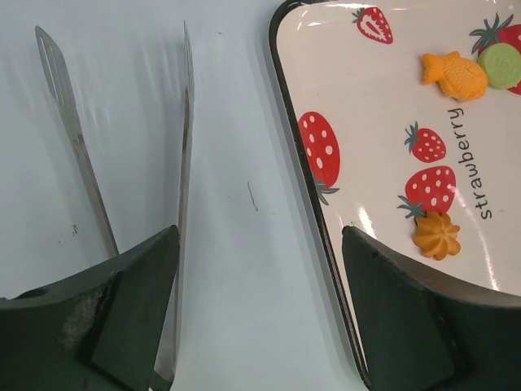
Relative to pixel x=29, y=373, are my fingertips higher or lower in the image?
higher
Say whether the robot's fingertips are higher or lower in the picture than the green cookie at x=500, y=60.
lower
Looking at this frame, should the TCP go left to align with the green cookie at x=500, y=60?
no
